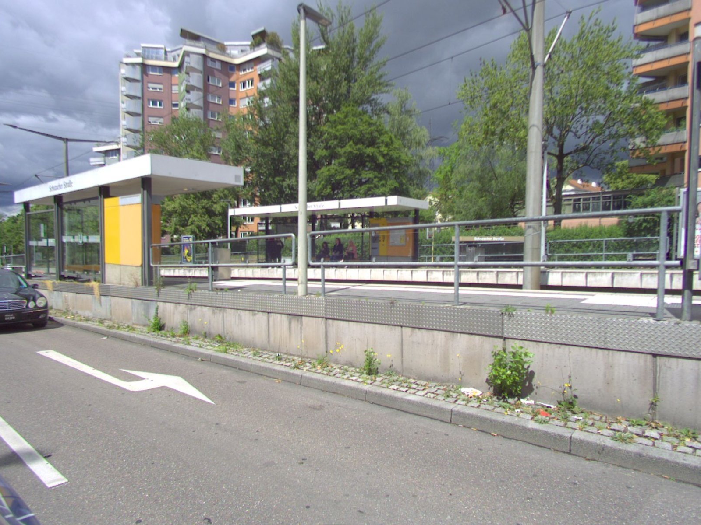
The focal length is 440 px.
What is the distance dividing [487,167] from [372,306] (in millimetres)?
34492

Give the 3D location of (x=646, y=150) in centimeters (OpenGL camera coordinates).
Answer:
(1716, 636, -2600)

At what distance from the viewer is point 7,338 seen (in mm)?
9070

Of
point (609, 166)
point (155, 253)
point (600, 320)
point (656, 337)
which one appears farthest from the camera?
point (609, 166)

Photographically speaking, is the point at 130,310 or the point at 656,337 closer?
the point at 656,337

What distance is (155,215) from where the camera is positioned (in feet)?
31.6

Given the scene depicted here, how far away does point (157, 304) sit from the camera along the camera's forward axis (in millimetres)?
8818

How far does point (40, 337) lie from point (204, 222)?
34.4 metres

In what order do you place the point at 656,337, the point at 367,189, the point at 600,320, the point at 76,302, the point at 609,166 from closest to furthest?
the point at 656,337 → the point at 600,320 → the point at 76,302 → the point at 609,166 → the point at 367,189

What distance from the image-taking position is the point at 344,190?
3832 centimetres

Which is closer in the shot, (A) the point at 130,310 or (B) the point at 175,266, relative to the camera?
(B) the point at 175,266

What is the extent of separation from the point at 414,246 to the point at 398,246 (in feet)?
2.15

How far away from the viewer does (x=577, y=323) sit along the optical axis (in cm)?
388

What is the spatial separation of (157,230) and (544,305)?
8.12 m

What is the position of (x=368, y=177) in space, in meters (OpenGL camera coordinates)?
(1.50, 7.15, -37.97)

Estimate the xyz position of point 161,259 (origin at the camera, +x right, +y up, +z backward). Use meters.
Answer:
(-4.30, 0.07, -9.81)

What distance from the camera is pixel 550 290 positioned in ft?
20.4

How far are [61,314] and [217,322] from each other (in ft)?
25.5

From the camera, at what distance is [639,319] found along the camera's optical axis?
362 cm

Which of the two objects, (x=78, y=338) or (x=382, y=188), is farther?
(x=382, y=188)

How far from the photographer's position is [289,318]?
6.26 meters

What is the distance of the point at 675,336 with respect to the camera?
3491 millimetres

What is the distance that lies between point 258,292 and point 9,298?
7.16 m
